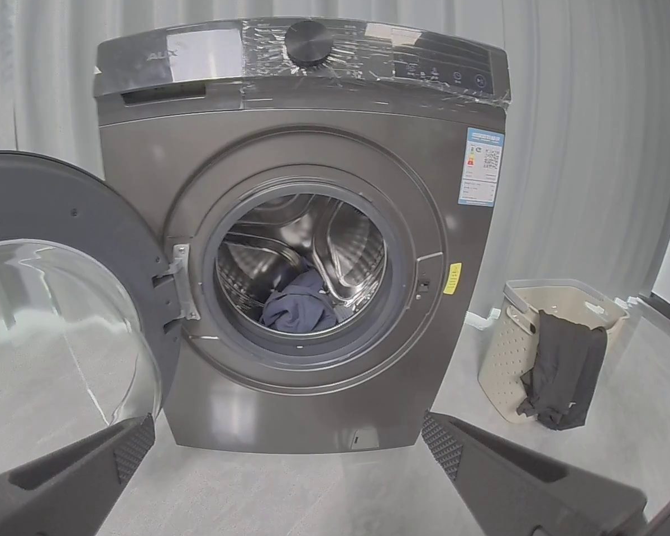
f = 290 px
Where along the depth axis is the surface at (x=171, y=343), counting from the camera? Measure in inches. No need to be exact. 15in.
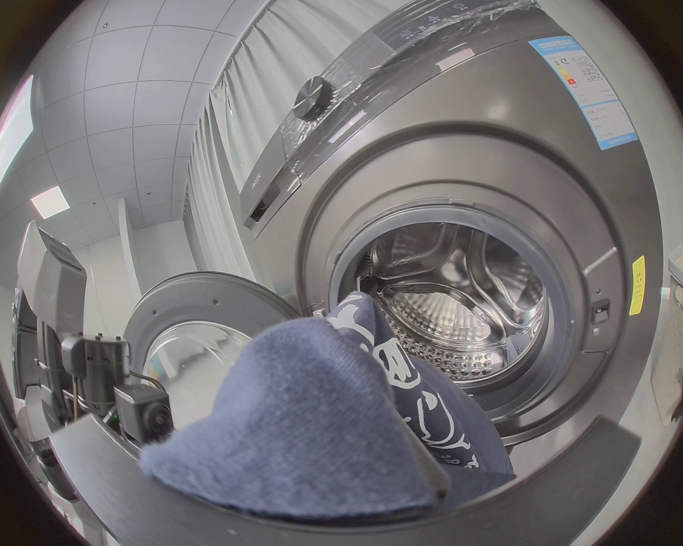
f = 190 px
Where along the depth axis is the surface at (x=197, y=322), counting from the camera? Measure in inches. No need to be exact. 10in.
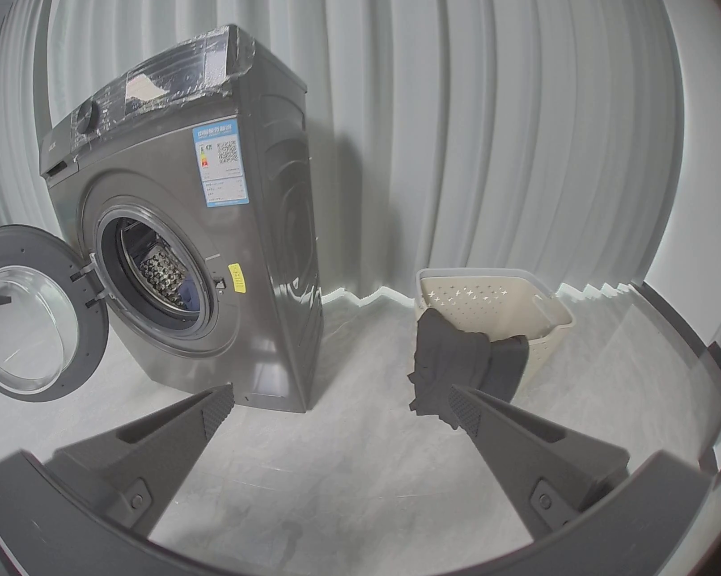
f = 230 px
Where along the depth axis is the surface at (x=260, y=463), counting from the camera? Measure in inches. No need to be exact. 20in.
